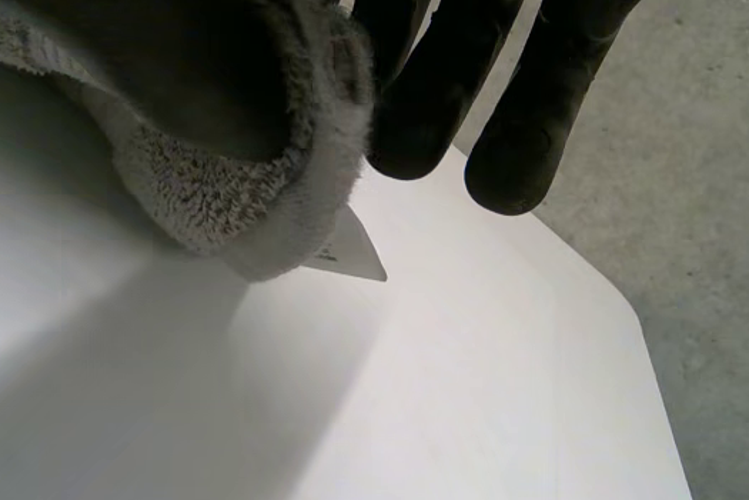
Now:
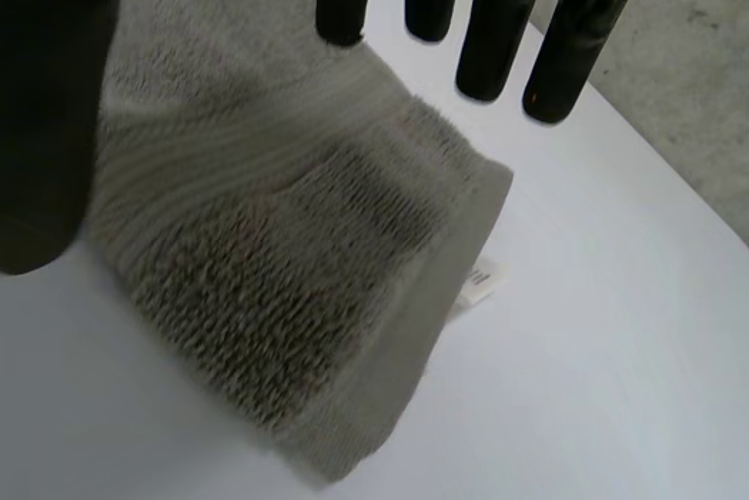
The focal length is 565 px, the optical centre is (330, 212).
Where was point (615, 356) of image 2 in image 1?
[498, 367]
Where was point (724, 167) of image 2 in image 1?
[587, 223]
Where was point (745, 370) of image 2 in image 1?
[617, 384]
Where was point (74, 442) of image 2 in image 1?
[49, 414]
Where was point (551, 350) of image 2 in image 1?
[441, 361]
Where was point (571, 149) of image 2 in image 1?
[454, 210]
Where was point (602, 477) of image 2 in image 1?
[491, 459]
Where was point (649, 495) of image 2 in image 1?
[533, 474]
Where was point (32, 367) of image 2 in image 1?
[12, 359]
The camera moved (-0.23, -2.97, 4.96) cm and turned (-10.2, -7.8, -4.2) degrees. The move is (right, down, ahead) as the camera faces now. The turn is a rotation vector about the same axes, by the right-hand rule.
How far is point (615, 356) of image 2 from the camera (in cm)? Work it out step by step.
In image 1: (498, 367)
Lens distortion: small
Without the rotation = (498, 367) rotated by (10.2, 7.8, 4.2) degrees = (570, 282)
Disparity in y = 282 − 356 = -74 px
Pixels from centre = 282 − 212 = 70 px
Depth = (focal length × move down − pixels from centre × move ahead) ÷ disparity = (565 × (-2.97) − 70 × 4.96) ÷ (-74) = (-1678.05 − 347.2) ÷ (-74) = -2025.25 ÷ (-74) = 27.4 cm
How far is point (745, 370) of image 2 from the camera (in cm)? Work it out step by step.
In image 1: (617, 384)
Lens distortion: small
Without the rotation = (617, 384) rotated by (10.2, 7.8, 4.2) degrees = (696, 312)
Disparity in y = 312 − 370 = -58 px
Pixels from centre = 312 − 212 = 100 px
Depth = (focal length × move down − pixels from centre × move ahead) ÷ disparity = (565 × (-2.97) − 100 × 4.96) ÷ (-58) = (-1678.05 − 496) ÷ (-58) = -2174.05 ÷ (-58) = 37.5 cm
